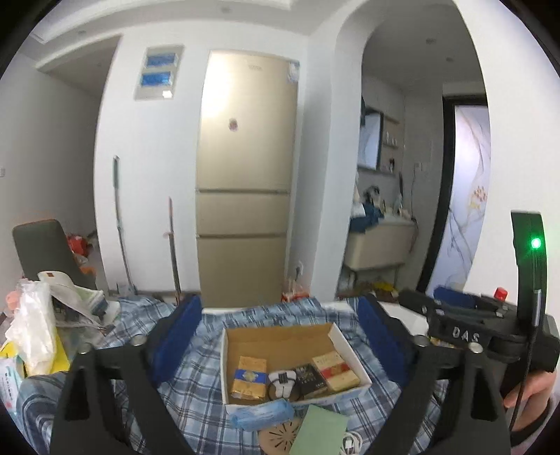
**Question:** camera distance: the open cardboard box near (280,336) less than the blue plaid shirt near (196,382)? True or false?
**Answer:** False

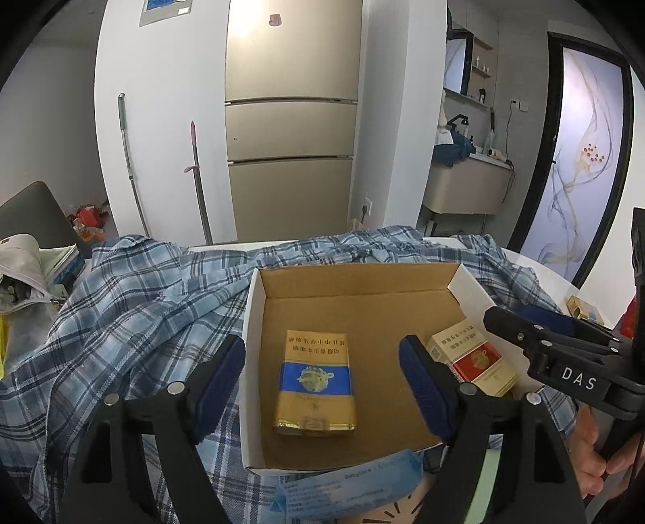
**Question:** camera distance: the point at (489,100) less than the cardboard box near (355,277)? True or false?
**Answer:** False

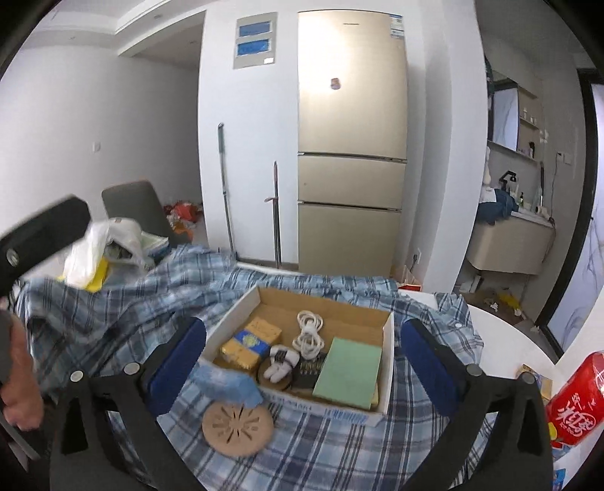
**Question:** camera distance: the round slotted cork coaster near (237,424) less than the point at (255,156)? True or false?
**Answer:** True

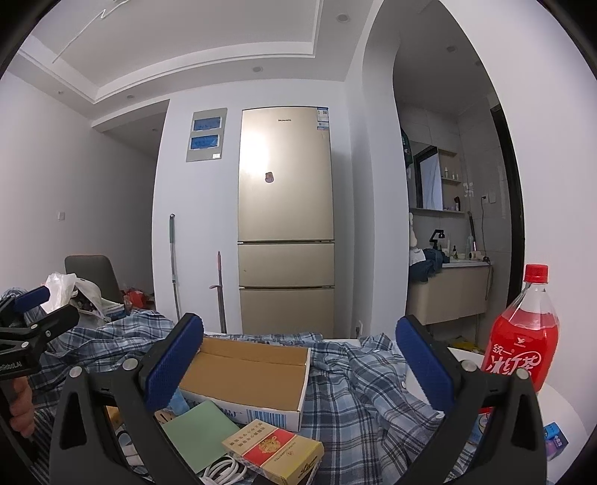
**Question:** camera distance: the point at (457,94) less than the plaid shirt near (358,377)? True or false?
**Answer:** False

